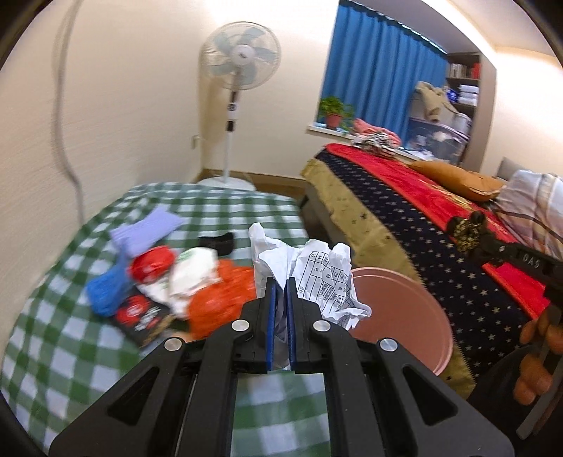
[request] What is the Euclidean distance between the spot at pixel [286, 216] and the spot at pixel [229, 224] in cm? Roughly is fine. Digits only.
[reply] 13
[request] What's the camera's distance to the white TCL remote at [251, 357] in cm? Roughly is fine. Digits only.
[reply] No white TCL remote visible
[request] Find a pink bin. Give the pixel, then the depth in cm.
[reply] [404, 309], 38 cm
